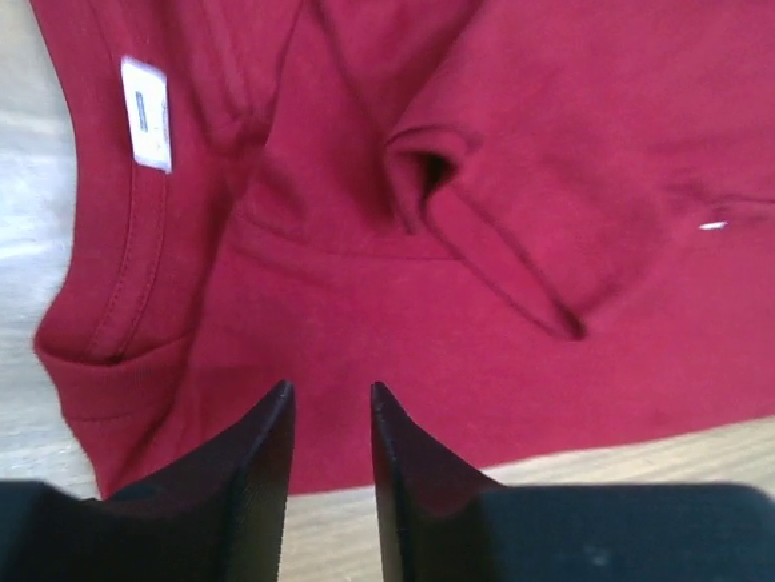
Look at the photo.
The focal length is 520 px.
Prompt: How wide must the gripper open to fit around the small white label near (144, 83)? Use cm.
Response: About 1.1 centimeters, judging by the image.

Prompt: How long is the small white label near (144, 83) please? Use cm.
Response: around 3.0 centimeters

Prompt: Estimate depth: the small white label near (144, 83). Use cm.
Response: Roughly 15.0 centimeters.

